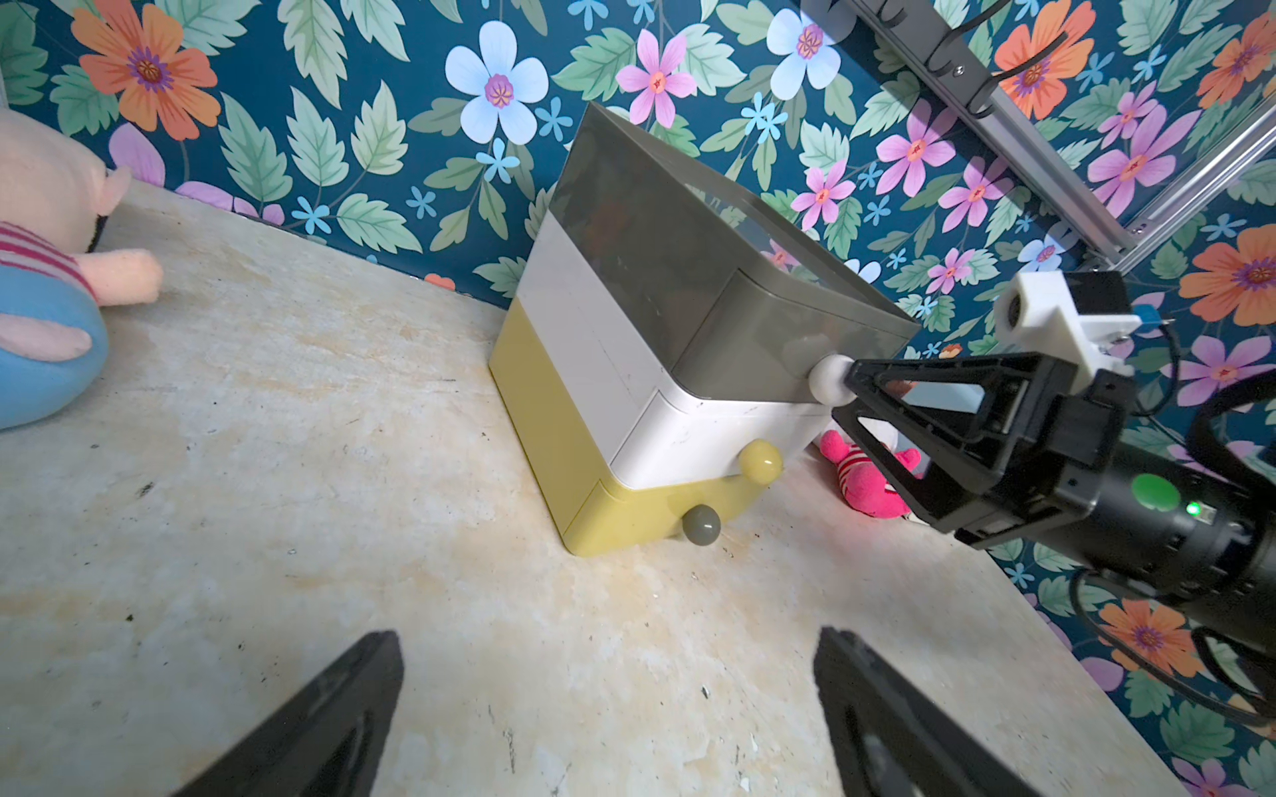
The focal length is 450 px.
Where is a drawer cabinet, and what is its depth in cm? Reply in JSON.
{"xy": [587, 331], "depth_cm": 29.0}
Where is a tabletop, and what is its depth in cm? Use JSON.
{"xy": [276, 483], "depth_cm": 24.7}
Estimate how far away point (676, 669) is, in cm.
28.7
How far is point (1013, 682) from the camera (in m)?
0.471
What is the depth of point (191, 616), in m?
0.191
